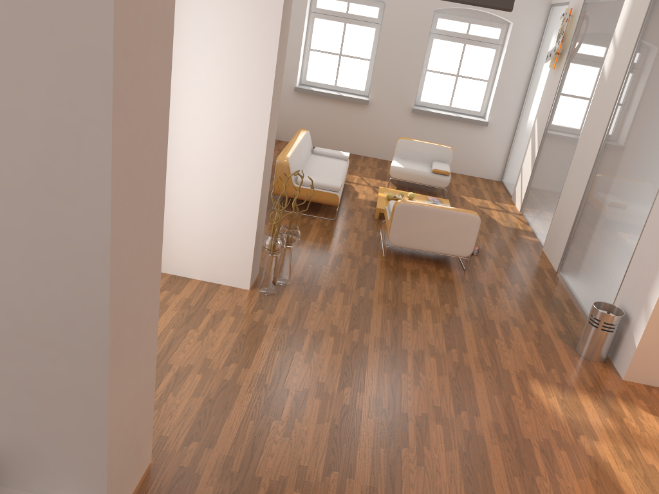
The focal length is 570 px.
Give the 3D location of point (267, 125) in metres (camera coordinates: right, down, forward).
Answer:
(-0.48, -0.94, 4.43)

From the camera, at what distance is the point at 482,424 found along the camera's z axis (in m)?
3.77

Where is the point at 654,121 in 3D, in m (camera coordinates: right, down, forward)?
(2.82, -1.09, 4.96)

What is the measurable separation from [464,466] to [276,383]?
1301 mm

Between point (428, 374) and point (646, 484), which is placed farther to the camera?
point (428, 374)

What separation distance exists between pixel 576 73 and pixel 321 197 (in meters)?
3.66

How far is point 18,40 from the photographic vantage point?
1.79m

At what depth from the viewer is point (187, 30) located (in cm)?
424

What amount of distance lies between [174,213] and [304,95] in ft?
19.5

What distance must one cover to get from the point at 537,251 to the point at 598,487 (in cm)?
410

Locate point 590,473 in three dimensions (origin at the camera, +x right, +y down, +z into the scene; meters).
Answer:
(1.60, 1.39, 3.50)

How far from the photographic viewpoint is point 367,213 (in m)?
7.41

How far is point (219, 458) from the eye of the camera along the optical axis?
3131 millimetres

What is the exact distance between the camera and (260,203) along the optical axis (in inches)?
186

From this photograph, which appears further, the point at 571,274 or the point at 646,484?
the point at 571,274

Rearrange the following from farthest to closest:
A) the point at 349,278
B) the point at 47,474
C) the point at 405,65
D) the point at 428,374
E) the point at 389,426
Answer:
the point at 405,65 > the point at 349,278 > the point at 428,374 > the point at 389,426 > the point at 47,474

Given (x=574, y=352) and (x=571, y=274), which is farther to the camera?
(x=571, y=274)

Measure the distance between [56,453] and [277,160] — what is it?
15.7 feet

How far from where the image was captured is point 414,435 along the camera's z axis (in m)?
3.57

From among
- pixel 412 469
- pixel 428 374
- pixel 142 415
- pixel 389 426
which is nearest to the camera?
pixel 142 415

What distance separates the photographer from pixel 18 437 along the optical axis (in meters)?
2.41

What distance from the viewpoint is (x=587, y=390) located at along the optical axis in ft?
14.3

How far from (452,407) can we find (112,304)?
101 inches
